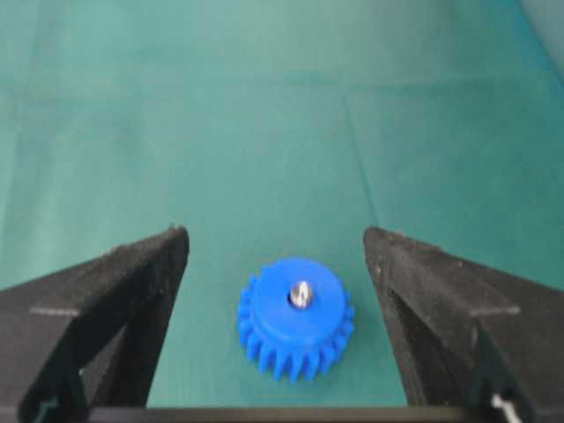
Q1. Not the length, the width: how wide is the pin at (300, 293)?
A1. Just about 1.2cm.

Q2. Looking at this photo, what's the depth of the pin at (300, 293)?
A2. I'd say 30.0cm.

